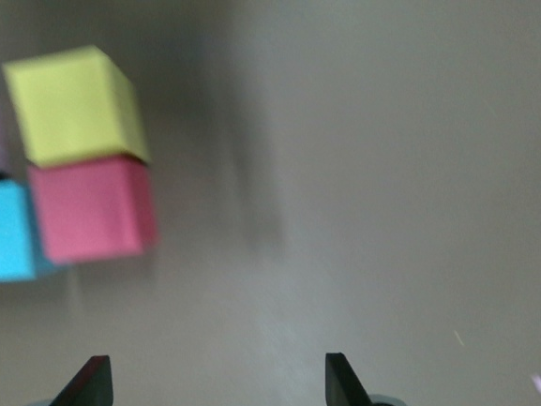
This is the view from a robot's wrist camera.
| Wrist image vertical direction from the tool axis for the crimson block at <90, 208> | Up |
| side shift to align with the crimson block at <90, 208> | Left by 0.089 metres |
| jaw tips to the crimson block at <90, 208> forward along the gripper's axis | 0.084 metres |
